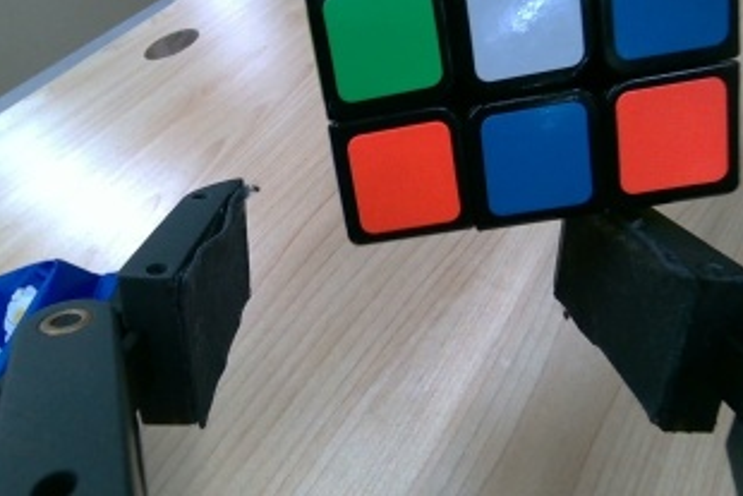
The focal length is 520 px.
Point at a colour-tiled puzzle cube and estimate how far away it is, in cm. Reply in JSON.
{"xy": [526, 44], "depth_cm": 7.9}
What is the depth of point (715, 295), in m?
0.067
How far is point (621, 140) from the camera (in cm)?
8.3
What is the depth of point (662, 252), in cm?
7.5
